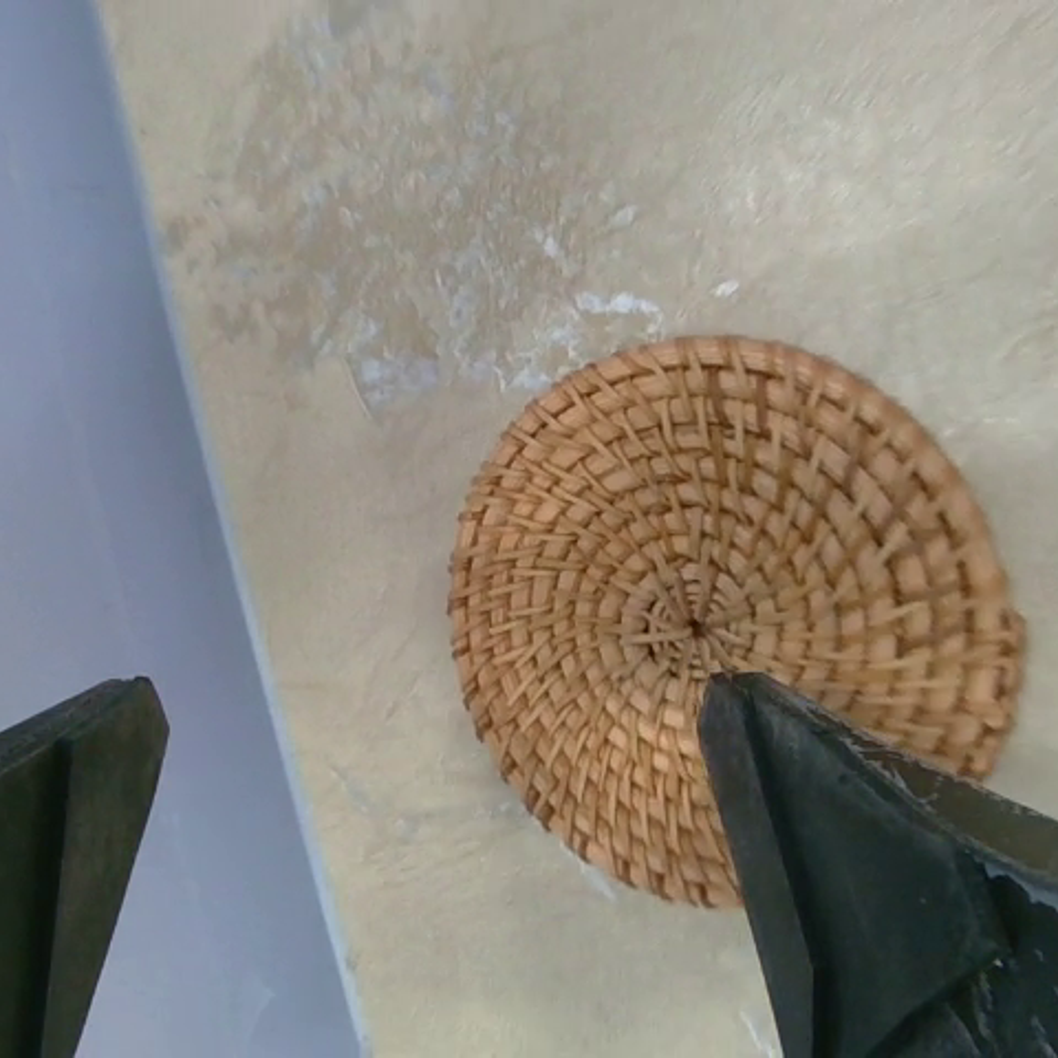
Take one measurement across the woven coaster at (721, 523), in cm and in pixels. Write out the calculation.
True span ≈ 10.6 cm
Opposite edges: (476, 732), (961, 479)
Span in the image = √((961 - 476)² + (732 - 479)²) = 547 px
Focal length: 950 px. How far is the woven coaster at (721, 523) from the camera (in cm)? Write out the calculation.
Depth = focal length × true span / span in the image = 950 × 10.6 / 547 = 18.4 cm
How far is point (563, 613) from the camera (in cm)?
18.9
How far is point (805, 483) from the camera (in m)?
0.162
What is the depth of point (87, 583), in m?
0.239
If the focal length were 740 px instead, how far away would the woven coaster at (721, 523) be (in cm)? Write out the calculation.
Depth = focal length × true span / span in the image = 740 × 10.6 / 547 = 14.3 cm
